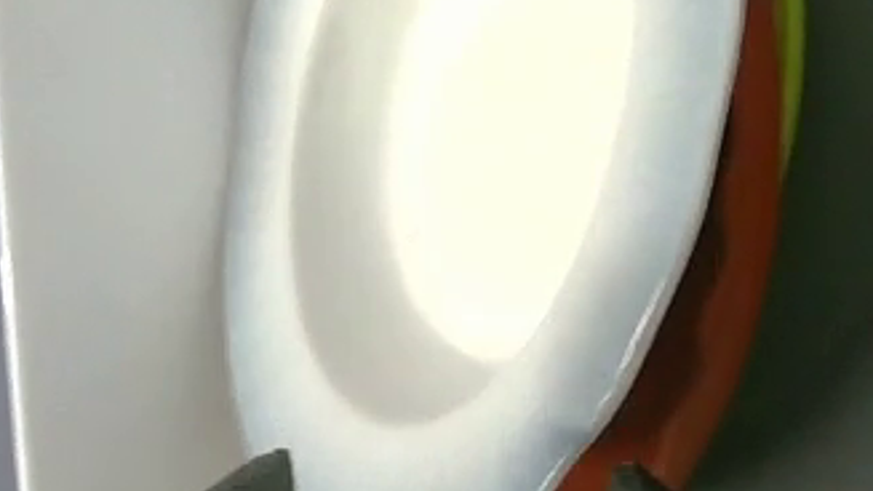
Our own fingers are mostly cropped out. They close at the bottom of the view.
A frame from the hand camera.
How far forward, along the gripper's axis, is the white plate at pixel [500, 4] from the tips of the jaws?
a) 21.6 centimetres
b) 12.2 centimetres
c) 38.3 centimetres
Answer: b
